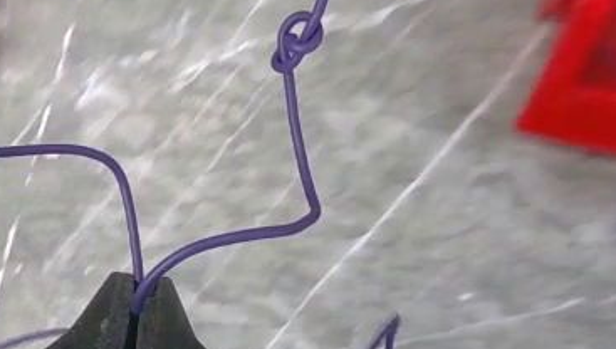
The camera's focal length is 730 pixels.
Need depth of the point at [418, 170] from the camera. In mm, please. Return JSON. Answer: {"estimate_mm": 335}
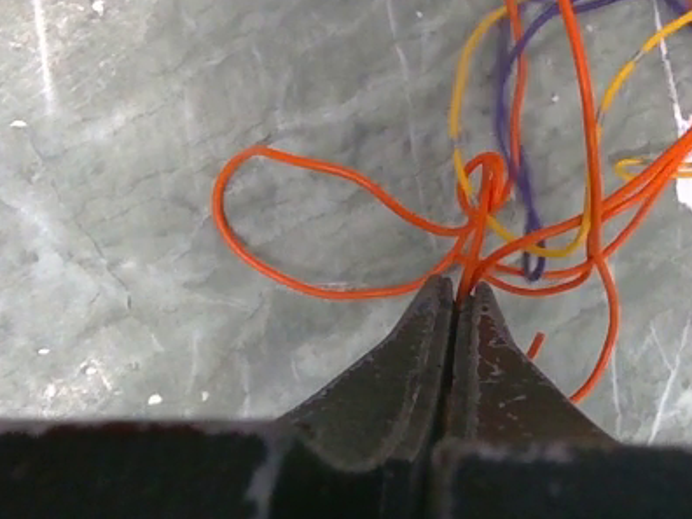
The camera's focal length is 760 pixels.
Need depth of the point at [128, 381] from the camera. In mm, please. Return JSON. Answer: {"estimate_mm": 189}
